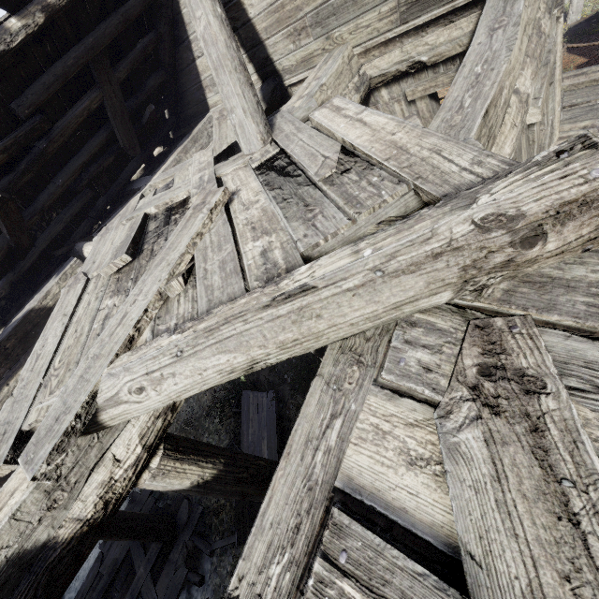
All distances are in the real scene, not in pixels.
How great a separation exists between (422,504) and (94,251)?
16.7 feet

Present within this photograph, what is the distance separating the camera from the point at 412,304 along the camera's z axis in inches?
52.8

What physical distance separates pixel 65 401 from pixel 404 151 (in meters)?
2.85

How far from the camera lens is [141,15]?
570 cm

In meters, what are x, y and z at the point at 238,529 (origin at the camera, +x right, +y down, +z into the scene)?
(-1.46, 5.48, 7.14)

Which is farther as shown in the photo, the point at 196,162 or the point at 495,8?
the point at 196,162

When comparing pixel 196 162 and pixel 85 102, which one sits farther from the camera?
pixel 85 102

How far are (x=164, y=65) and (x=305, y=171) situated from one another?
21.6 feet

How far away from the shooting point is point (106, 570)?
8695mm

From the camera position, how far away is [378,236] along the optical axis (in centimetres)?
140

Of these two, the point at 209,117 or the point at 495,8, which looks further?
the point at 209,117

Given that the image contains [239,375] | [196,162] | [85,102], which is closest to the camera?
[239,375]

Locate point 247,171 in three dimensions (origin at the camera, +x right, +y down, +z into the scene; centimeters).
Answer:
(-58, -144, 337)

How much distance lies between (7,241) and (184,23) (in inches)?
212

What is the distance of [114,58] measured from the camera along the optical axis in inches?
221

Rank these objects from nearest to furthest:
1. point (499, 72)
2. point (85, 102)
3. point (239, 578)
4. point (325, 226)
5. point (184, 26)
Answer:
point (239, 578) < point (325, 226) < point (499, 72) < point (85, 102) < point (184, 26)

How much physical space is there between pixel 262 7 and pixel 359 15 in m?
1.76

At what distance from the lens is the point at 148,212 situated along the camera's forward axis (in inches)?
166

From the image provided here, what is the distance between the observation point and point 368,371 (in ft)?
4.81

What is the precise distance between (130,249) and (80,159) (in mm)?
4143

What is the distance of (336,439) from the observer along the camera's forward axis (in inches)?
53.8

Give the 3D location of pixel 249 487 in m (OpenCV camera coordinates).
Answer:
(-0.68, 2.56, 4.09)

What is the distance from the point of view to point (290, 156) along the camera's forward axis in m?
3.08
